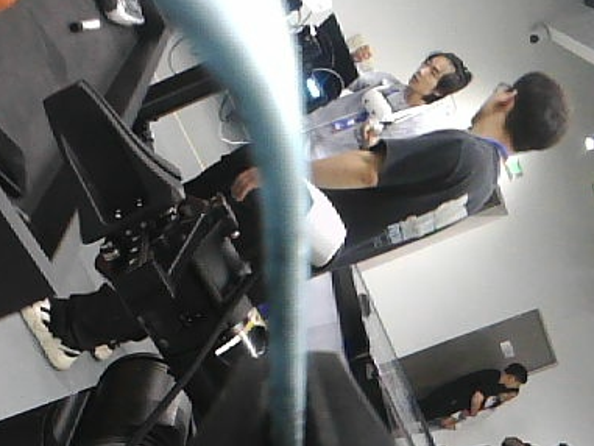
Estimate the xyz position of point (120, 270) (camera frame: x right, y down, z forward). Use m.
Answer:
(-0.090, 0.024, 0.392)

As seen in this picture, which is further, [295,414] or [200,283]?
[200,283]

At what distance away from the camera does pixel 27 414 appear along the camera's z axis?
47.9 cm

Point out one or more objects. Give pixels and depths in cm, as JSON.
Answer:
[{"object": "handle", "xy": [264, 106], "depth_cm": 7.1}]

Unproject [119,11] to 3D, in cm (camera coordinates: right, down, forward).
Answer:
(-35.4, -42.0, 153.0)

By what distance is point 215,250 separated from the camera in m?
0.410

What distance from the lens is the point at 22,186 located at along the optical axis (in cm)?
85.2

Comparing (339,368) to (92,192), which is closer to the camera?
(339,368)

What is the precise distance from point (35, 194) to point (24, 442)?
0.467 m

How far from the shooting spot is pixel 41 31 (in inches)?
45.33

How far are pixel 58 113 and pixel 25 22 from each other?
0.817m

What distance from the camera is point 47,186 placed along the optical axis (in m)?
0.935

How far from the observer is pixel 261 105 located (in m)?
0.071

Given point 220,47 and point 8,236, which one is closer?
point 220,47

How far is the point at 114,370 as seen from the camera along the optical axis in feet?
1.612

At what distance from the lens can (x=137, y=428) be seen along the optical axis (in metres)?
0.433

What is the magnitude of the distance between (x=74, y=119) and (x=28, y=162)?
0.582 m

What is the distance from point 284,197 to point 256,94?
0.43 inches
